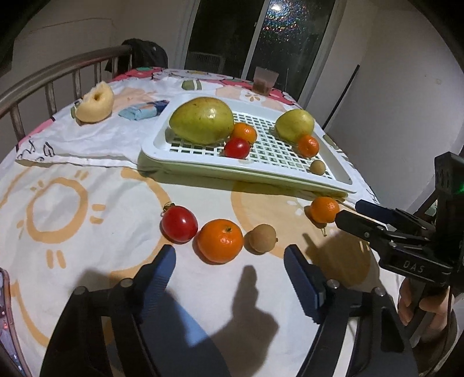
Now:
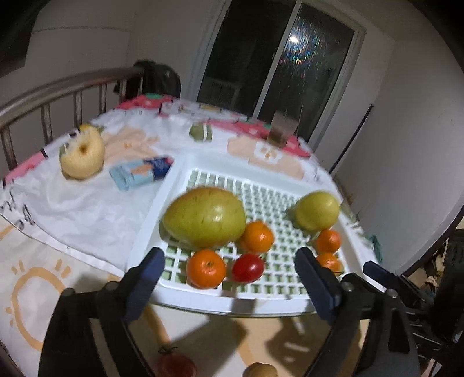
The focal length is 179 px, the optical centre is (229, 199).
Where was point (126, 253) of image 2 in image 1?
[139, 148]
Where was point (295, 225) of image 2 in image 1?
[278, 138]
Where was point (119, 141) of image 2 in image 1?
[123, 97]
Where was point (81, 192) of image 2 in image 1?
[96, 128]
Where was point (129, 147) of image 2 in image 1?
[132, 99]
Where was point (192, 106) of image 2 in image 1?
[181, 72]
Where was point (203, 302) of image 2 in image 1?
[201, 157]
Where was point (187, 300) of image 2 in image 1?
[189, 156]
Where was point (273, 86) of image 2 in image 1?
[258, 52]
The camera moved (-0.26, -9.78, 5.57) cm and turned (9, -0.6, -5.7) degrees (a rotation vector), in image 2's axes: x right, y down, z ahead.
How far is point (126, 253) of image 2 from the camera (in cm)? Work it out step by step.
Match in image 1: (139, 148)
Lens distortion: too large to triangulate
Depth by eye: about 15.5 cm
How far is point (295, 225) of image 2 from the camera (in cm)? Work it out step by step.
Match in image 1: (278, 138)
Lens distortion: too large to triangulate
Depth by eye: about 27.5 cm
